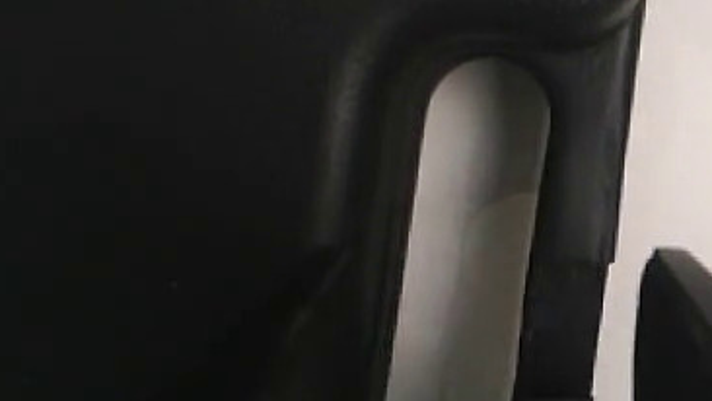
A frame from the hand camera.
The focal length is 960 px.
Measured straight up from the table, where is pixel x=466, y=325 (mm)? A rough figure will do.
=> About 0 mm
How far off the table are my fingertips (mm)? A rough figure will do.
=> About 78 mm
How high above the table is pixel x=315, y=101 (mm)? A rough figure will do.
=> About 49 mm
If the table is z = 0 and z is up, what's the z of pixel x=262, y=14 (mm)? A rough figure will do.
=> About 50 mm
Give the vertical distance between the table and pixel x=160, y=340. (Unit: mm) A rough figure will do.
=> About 48 mm
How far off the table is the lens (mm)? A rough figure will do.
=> About 200 mm
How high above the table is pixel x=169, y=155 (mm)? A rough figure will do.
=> About 49 mm
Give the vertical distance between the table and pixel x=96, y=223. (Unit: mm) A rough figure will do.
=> About 48 mm
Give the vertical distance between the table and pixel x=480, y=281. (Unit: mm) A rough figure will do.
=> About 0 mm
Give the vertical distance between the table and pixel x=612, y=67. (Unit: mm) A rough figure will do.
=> About 36 mm
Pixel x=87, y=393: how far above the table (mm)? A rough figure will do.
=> About 48 mm
